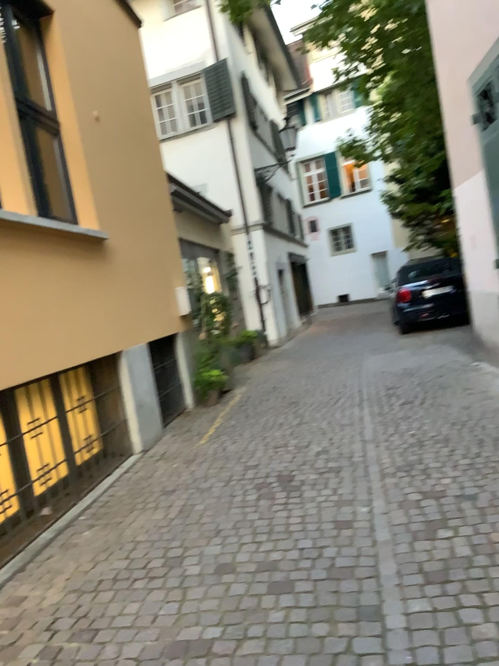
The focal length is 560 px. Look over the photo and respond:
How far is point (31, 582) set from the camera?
117 inches

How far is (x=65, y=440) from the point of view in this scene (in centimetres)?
418

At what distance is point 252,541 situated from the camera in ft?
10.1

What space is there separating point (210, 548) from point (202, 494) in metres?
0.89

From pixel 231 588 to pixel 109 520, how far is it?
53.4 inches

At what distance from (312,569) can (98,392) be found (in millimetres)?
2658

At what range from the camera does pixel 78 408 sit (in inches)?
172

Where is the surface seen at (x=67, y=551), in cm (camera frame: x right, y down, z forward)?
(-107, 133, 329)

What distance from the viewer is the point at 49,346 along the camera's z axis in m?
3.98

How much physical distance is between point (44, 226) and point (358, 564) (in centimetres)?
316

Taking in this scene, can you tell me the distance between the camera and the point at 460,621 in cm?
213

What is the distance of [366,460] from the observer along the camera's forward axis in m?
4.13

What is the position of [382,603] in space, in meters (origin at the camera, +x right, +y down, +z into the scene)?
(0.56, 1.16, 2.33)

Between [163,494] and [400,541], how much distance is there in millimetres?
1847

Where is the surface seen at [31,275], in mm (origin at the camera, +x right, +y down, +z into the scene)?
(-1524, -350, 3908)

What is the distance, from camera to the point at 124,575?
290cm

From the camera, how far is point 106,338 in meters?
4.97
